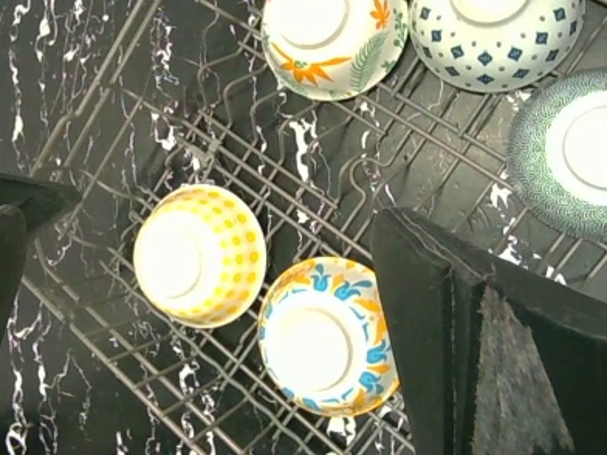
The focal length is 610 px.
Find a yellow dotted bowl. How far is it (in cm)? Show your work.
Position in the image: (202, 242)
Edges: (164, 311), (242, 201)
Size in pixels = √((242 − 164)² + (311 − 201)²) = 135 px
Actual size ≈ 10.7 cm
Distance from the camera = focal length × actual size ÷ size in pixels = 610 × 10.7 ÷ 135 = 48.3 cm
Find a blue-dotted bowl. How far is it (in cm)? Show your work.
Position in the image: (497, 10)
Edges: (411, 10), (582, 10)
Size in pixels = 582 − 411 = 171 px
Actual size ≈ 10.9 cm
Distance from the camera = focal length × actual size ÷ size in pixels = 610 × 10.9 ÷ 171 = 38.9 cm
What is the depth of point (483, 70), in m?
0.410
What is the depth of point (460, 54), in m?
0.407
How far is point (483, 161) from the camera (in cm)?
44.5
